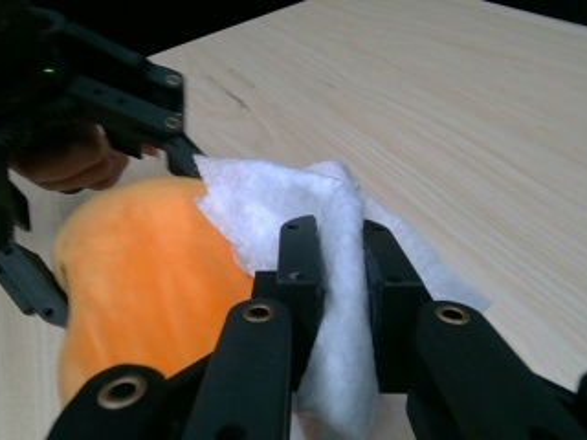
With the white wipe at x=343, y=264 set to zero depth, the point at x=299, y=116 sits at 0.266 m.
In camera coordinates, the point at x=441, y=50 has a depth of 0.408 m.
The Euclidean distance from the white wipe at x=343, y=264 to the point at x=580, y=107 measures 0.325 m.
The distance between the lens and the point at x=347, y=345 is 0.075 m.
